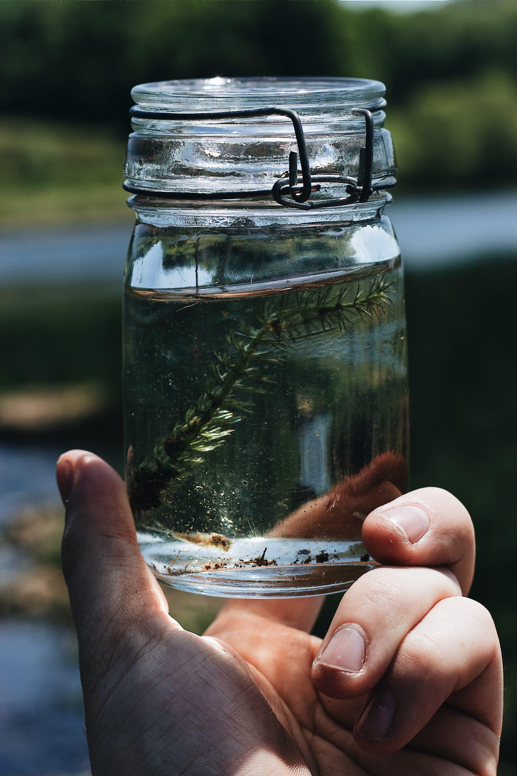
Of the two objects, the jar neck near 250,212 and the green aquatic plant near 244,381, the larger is the green aquatic plant.
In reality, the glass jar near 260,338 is 7.2 cm wide.
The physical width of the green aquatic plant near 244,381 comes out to 1.4 cm.
